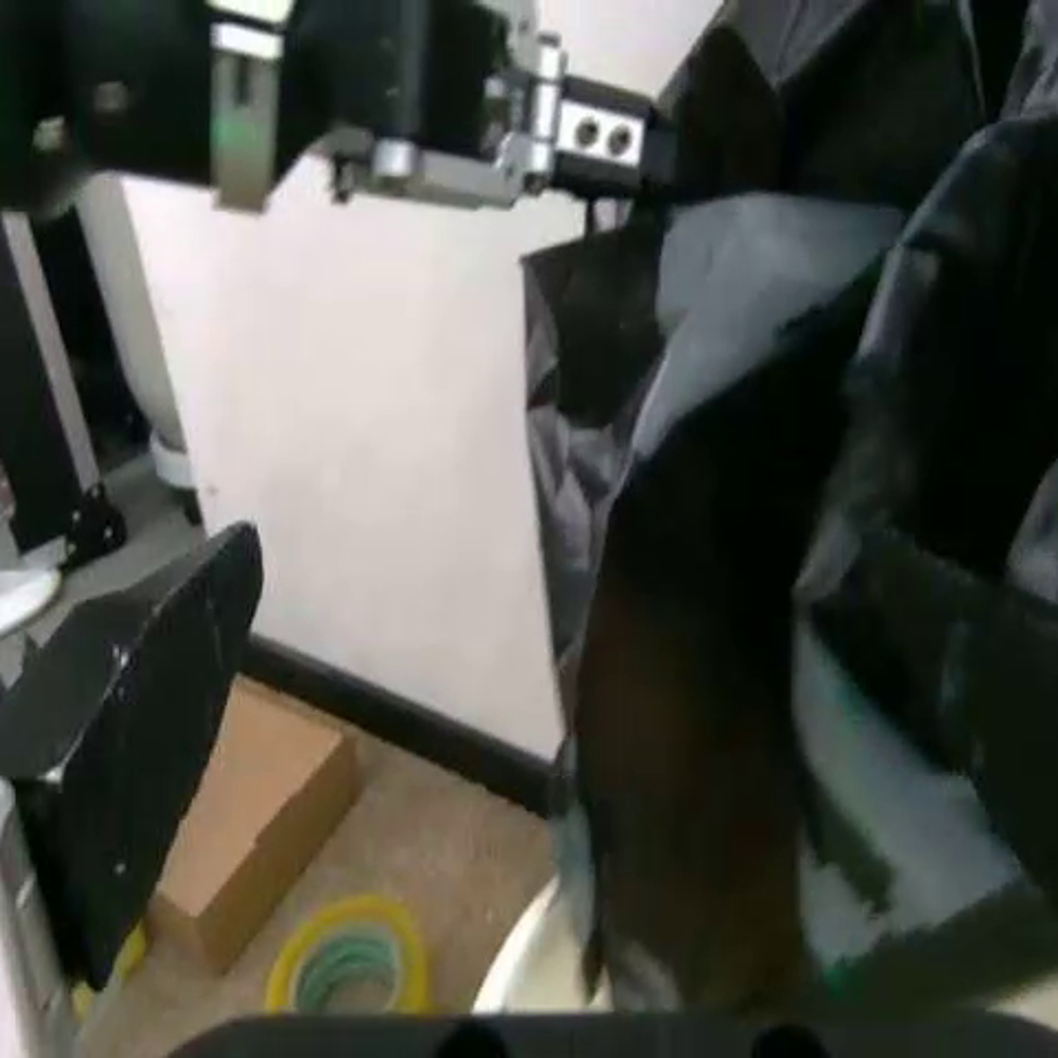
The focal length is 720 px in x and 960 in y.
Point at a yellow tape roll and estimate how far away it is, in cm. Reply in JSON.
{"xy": [366, 935], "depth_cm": 55.6}
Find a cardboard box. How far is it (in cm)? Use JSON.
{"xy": [278, 787], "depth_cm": 65.6}
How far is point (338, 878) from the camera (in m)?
0.646
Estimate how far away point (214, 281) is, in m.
0.696
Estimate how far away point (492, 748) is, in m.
0.667
